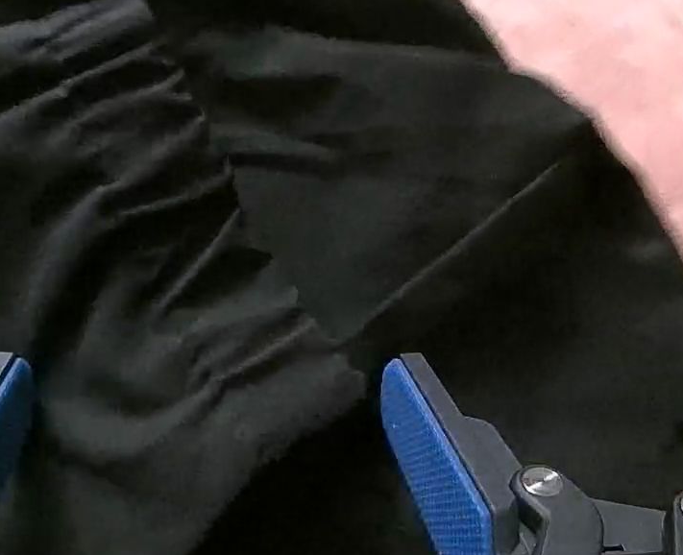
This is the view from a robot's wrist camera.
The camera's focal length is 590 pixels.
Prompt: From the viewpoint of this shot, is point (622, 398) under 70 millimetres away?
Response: no

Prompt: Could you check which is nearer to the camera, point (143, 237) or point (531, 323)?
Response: point (143, 237)

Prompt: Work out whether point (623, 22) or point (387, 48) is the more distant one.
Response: point (623, 22)

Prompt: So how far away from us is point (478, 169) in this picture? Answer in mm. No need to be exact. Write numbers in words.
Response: one hundred forty-six millimetres

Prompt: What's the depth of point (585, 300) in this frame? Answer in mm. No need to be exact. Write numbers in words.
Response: one hundred fifty-one millimetres

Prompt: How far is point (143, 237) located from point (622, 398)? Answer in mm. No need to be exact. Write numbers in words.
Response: one hundred thirty millimetres

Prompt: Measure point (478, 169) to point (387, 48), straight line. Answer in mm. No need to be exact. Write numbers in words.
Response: forty-four millimetres

